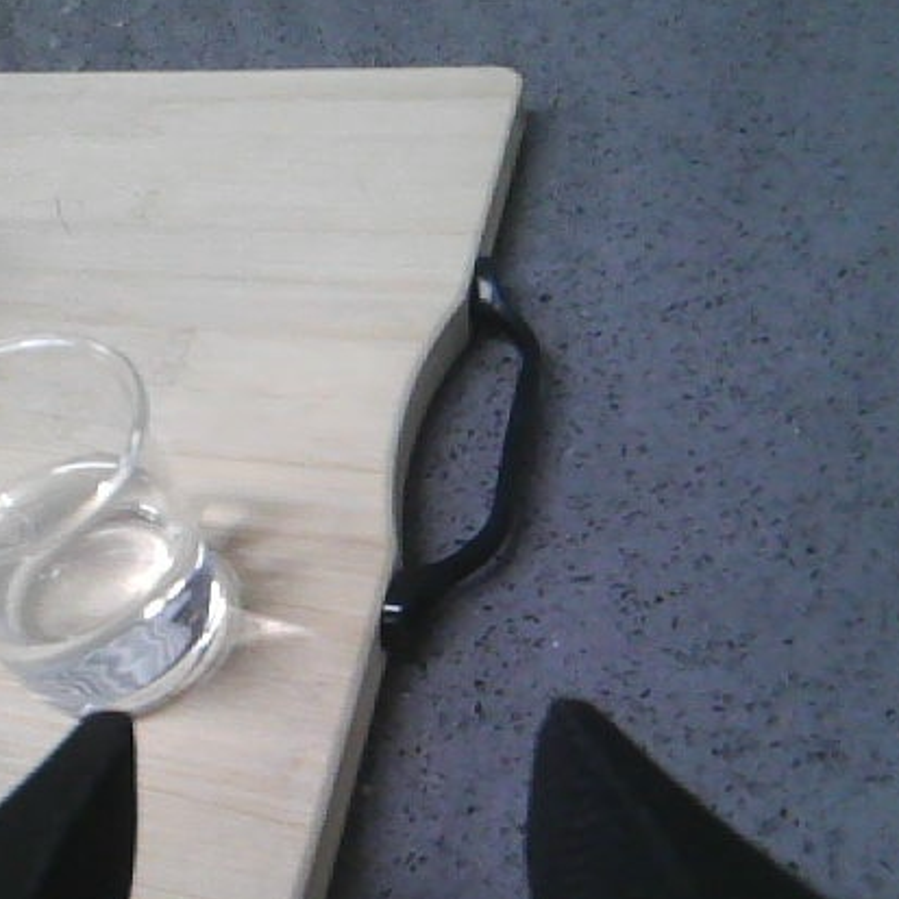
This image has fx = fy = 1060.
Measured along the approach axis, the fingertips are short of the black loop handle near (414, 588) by 9.6 centimetres.
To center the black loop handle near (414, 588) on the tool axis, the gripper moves 1.4 centimetres to the right and 2.3 centimetres down.
